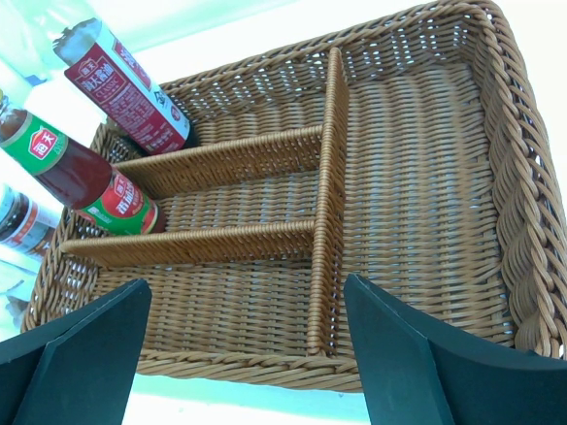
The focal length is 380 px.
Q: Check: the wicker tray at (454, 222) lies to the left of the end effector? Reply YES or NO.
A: NO.
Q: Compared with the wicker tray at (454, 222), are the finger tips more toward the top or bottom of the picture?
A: Bottom.
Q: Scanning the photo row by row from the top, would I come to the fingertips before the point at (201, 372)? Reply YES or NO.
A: YES.
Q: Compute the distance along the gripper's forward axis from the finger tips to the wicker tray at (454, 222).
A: 99 mm.
